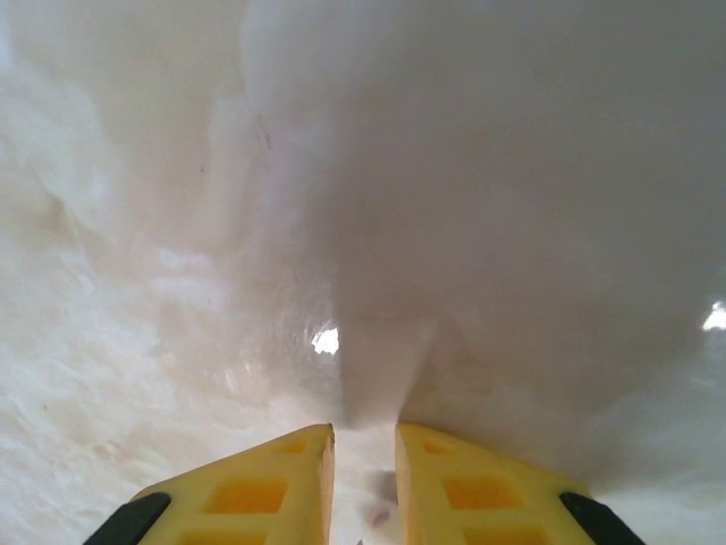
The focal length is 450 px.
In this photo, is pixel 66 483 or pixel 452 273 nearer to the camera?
pixel 452 273

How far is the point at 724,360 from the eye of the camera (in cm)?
6.0

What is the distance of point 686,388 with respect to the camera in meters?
0.064

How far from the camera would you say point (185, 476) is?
0.069m

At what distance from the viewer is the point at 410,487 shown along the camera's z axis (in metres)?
0.072

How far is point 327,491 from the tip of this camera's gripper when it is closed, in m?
0.014

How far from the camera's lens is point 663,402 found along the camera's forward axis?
0.067 m

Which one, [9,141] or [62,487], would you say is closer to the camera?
[9,141]

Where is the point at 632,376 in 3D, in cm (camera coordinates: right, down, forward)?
(4.0, 1.5, 6.6)

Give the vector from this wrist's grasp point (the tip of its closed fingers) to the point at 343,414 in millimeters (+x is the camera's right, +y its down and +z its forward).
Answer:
(-5, -6, 1)

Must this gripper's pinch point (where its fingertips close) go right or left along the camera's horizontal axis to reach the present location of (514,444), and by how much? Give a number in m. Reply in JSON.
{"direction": "right", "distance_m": 0.027}

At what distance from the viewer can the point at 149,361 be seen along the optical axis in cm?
11.0

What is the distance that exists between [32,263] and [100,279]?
0.022 metres

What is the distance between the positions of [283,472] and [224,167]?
0.050m

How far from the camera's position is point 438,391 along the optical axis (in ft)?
0.267

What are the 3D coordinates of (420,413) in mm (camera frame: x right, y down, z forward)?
(11, 26, 86)

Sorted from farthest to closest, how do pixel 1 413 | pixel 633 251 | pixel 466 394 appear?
pixel 1 413, pixel 466 394, pixel 633 251

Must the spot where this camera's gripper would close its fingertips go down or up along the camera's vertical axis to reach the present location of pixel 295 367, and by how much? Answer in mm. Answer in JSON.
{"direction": "up", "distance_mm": 17}

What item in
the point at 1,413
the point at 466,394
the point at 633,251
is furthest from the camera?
the point at 1,413

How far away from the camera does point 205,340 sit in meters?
0.097

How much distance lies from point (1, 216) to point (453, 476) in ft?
0.364

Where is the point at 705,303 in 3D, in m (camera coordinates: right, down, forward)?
(0.045, 0.003, 0.058)

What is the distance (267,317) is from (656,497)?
77 mm

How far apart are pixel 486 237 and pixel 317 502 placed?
0.046 metres

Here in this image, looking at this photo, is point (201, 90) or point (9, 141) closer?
point (201, 90)

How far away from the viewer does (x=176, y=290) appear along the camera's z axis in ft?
0.303
